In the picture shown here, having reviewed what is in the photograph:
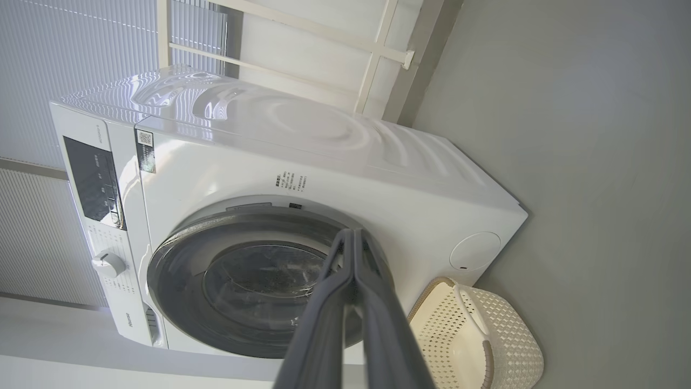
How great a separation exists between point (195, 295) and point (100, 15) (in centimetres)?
122.7

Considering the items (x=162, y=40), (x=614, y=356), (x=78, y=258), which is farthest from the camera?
(x=78, y=258)

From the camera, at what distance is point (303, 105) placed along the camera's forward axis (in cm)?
63.3

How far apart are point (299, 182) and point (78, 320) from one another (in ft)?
7.786

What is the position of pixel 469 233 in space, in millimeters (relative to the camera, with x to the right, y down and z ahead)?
(227, 74, 478)

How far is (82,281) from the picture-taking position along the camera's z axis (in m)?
1.717

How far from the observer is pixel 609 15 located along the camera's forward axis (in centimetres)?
39.4

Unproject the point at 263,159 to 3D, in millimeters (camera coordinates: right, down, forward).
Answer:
(-122, -50, 391)

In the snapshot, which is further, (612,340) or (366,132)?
(366,132)

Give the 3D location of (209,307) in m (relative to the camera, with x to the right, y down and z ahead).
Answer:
(-0.273, 0.231, 0.523)

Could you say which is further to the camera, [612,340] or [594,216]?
[594,216]

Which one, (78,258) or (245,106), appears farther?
(78,258)

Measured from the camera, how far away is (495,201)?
465mm

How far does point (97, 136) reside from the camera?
0.352 metres

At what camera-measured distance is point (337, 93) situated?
1.138 m

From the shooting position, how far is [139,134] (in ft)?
1.177

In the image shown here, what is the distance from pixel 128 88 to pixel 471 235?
2.181 ft

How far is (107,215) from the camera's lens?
42.1 centimetres

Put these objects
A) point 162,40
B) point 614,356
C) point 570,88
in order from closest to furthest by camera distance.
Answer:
point 614,356
point 570,88
point 162,40

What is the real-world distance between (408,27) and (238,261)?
110.5 cm

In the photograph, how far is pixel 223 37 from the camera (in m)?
1.006

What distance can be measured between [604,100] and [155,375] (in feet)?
7.311

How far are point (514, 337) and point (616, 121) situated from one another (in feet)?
1.182
